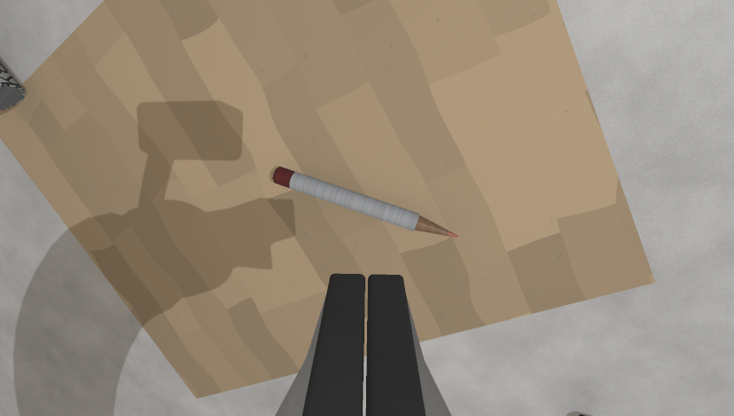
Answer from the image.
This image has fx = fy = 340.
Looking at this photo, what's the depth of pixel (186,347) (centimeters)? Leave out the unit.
29.5
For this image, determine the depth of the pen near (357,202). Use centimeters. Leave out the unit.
19.8
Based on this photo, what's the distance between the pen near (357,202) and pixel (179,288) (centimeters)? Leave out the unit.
17.6
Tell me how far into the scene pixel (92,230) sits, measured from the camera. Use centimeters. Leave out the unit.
27.3
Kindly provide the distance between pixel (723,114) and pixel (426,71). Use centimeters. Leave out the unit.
13.5
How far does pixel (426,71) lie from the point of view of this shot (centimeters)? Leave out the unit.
17.5
